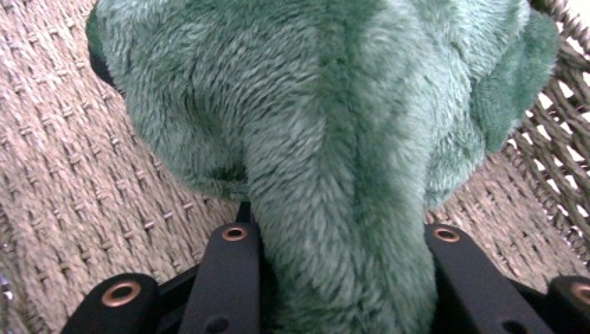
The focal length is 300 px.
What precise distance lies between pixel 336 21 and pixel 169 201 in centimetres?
12.6

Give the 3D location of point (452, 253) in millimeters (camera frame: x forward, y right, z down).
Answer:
(69, 36, 20)

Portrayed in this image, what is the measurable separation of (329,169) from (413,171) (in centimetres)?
1.9

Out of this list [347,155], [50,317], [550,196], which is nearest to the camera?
[347,155]

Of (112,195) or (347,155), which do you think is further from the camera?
(112,195)

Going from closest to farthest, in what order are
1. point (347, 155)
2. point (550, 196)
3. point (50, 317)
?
point (347, 155) < point (50, 317) < point (550, 196)

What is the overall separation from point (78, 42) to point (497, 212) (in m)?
0.256

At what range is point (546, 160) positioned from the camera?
15.5 cm

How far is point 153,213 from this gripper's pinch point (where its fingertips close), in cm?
9.3

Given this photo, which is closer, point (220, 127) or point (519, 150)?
point (220, 127)

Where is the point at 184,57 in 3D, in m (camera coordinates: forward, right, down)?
(0.075, -0.028, -0.027)

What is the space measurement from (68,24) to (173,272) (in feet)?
0.515

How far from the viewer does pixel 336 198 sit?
64 millimetres

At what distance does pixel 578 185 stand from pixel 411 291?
14.2 cm

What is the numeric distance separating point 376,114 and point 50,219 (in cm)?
16.9

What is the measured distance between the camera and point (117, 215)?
0.504 feet

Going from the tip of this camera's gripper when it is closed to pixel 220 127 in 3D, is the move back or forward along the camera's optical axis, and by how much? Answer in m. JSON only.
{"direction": "back", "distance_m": 0.035}

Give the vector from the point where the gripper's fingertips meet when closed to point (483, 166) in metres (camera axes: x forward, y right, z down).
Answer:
(0.056, 0.097, -0.008)

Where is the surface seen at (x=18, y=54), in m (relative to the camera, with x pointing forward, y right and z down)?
(0.171, -0.158, -0.064)

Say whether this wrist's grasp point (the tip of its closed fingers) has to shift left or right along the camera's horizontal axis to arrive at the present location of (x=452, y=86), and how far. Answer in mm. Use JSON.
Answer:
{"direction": "right", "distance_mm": 31}

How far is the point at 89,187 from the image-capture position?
6.16 inches

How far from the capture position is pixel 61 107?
0.165 meters

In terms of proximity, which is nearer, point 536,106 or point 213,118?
point 213,118

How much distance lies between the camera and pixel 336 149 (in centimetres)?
6.5

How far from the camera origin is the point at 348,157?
0.065 m

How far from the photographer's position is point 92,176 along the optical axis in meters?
0.158

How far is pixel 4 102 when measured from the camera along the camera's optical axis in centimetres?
16.4
